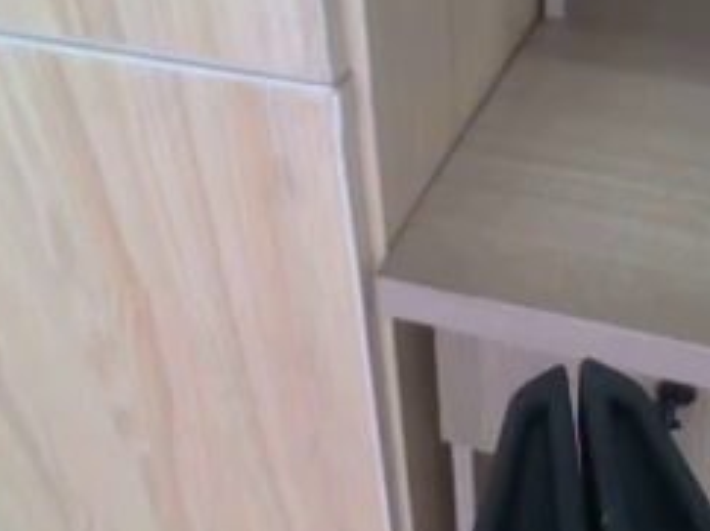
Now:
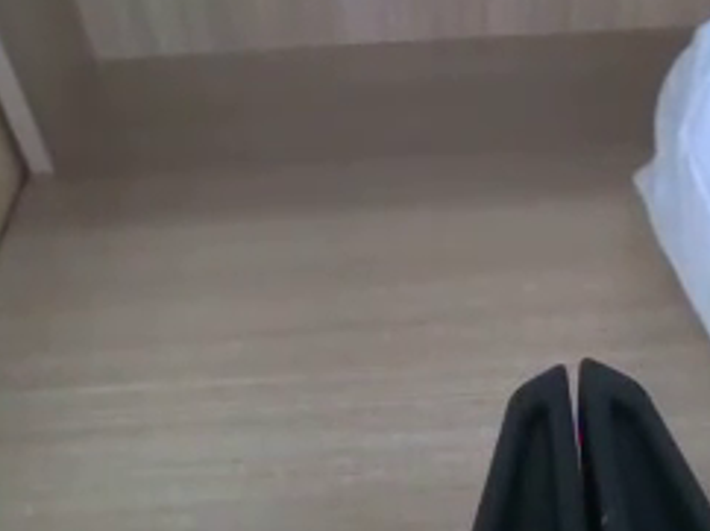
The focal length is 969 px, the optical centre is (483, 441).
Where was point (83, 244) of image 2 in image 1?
[579, 74]
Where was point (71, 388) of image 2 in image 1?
[555, 168]
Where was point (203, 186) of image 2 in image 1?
[682, 54]
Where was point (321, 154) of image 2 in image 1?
out of view
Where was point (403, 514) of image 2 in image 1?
out of view
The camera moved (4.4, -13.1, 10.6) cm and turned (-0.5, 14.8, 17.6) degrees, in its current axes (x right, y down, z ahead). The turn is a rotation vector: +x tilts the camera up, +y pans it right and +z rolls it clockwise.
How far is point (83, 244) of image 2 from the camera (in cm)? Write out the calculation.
Match in image 1: (579, 74)
Lens distortion: small
With the camera's turn undone = (579, 74) rotated by (0.5, -14.8, -17.6) degrees = (210, 83)
Parallax in y = 83 − 244 = -161 px
Pixels from centre = 83 − 441 = -358 px
Depth = (focal length × move down − pixels from centre × move ahead) ÷ parallax = (969 × (-13.1) − (-358) × 10.6) ÷ (-161) = (-12693.9 − (-3794.8)) ÷ (-161) = -8899.1 ÷ (-161) = 55.3 cm
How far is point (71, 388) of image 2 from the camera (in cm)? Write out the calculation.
Match in image 1: (555, 168)
Lens distortion: small
With the camera's turn undone = (555, 168) rotated by (0.5, -14.8, -17.6) degrees = (216, 182)
Parallax in y = 182 − 388 = -206 px
Pixels from centre = 182 − 441 = -259 px
Depth = (focal length × move down − pixels from centre × move ahead) ÷ parallax = (969 × (-13.1) − (-259) × 10.6) ÷ (-206) = (-12693.9 − (-2745.4)) ÷ (-206) = -9948.5 ÷ (-206) = 48.3 cm
